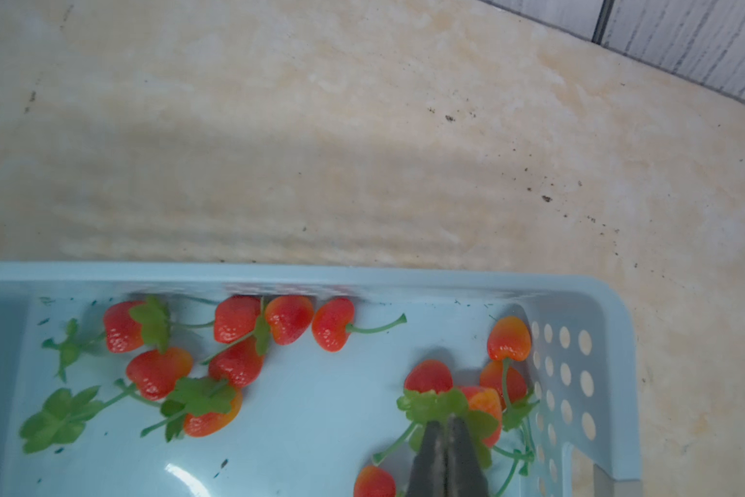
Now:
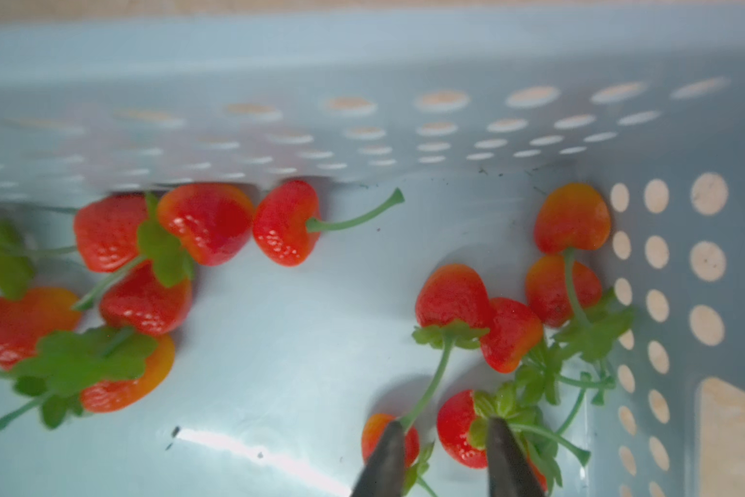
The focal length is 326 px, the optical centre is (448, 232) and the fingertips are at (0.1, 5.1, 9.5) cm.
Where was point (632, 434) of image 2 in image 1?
out of view
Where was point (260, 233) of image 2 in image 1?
[319, 330]
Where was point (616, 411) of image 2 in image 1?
[535, 481]
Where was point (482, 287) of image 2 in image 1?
[449, 377]
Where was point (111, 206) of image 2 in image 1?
[237, 304]
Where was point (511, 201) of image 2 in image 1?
[474, 322]
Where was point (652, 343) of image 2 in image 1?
[549, 425]
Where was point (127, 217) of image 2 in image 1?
[245, 311]
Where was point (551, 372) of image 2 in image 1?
[489, 443]
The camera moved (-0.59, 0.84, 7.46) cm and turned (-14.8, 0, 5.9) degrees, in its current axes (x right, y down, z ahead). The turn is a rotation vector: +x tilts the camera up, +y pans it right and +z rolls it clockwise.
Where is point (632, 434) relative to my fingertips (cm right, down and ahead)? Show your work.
Same point in image 1: out of view, so can't triangulate
Depth ≈ 11.1 cm
Right of the camera ≈ 6.3 cm
Down from the camera ≈ 6.4 cm
Offset = (right, down, depth) - fingertips = (6.3, 6.4, 11.1) - (0.1, 5.1, 9.5) = (6.2, 1.3, 1.6) cm
Is that point where the fingertips would close? no
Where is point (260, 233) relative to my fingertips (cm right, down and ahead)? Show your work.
Same point in image 1: (319, 330)
Lens distortion: small
Without the rotation = (319, 330) rotated by (14.8, 0, -5.9) degrees = (331, 255)
Shift in x = 331 - 260 = 71 px
Pixels from centre = 331 - 448 = -117 px
Depth = (focal length * move right - pixels from centre * move ahead) / shift = (326 * (-0.59) - (-117) * 7.46) / 71 = (-192.34 - (-872.82)) / 71 = 680.48 / 71 = 9.6 cm
Right of the camera = (x - centre x) * depth / focal length = (260 - 448) * 9.6 / 326 = -5.5 cm
Down from the camera = (y - centre y) * depth / focal length = (233 - 232) * 9.6 / 326 = 0.0 cm
Offset = (right, down, depth) - fingertips = (-5.5, 0.0, 9.6) - (0.1, 5.1, 9.5) = (-5.6, -5.1, 0.1) cm
Is that point where the fingertips would close? no
